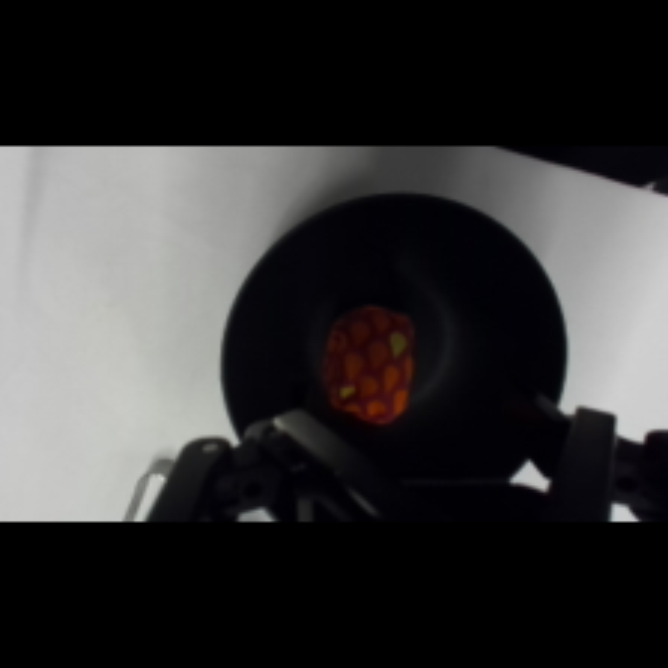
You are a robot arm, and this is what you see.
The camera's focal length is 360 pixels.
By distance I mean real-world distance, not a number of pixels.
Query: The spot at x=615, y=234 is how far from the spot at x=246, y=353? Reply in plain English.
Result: The segment joining the spot at x=246, y=353 and the spot at x=615, y=234 has a length of 0.248 m.
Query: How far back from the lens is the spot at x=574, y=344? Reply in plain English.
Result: From where the picture was taken, the spot at x=574, y=344 is about 0.250 m away.
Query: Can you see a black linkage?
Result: yes
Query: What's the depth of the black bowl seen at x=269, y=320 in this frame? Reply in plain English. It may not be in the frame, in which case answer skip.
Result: The distance between the camera and the black bowl seen at x=269, y=320 comes out to 0.203 m.
